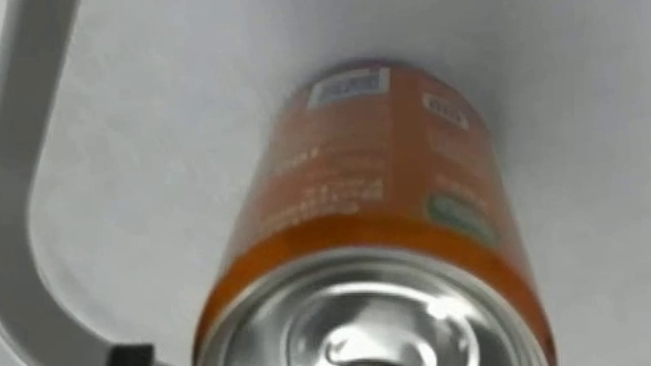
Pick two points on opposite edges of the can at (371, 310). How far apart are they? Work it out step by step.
Real size ≈ 5.2 cm
Edge pixels: (194, 365), (526, 263)
Size in pixels = √((526 − 194)² + (365 − 263)²) = 347 px
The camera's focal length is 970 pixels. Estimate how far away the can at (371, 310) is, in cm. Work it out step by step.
Depth = focal length × real size ÷ size in pixels = 970 × 5.2 ÷ 347 = 14.5 cm
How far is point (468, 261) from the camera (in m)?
0.14
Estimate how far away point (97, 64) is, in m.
0.24
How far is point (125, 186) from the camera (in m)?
0.25
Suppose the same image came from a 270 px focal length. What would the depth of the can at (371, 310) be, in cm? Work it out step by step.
Depth = focal length × real size ÷ size in pixels = 270 × 5.2 ÷ 347 = 4.0 cm
